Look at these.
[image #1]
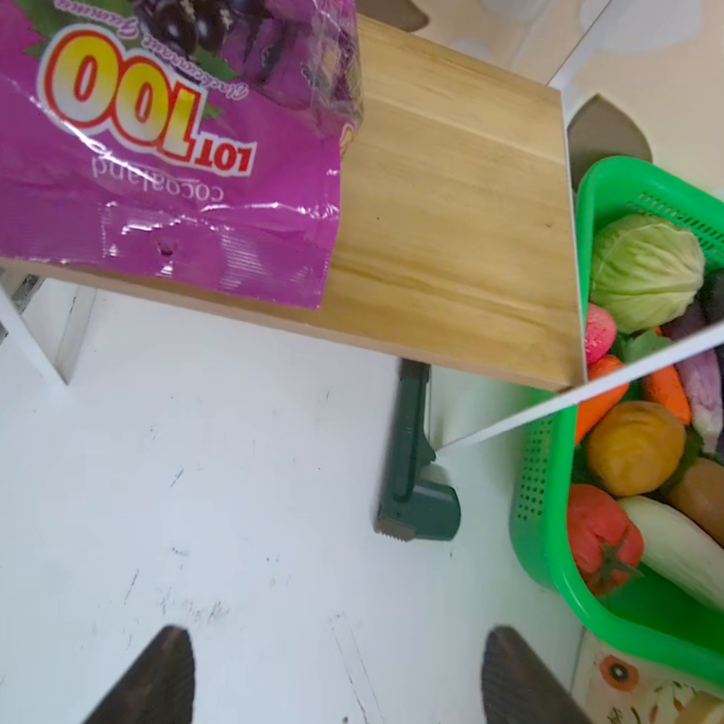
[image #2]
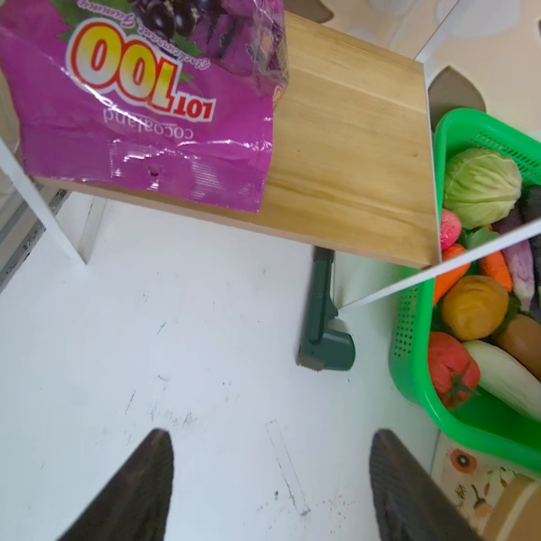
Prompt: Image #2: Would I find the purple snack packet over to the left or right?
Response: Left

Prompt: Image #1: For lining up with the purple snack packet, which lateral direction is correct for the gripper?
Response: Left

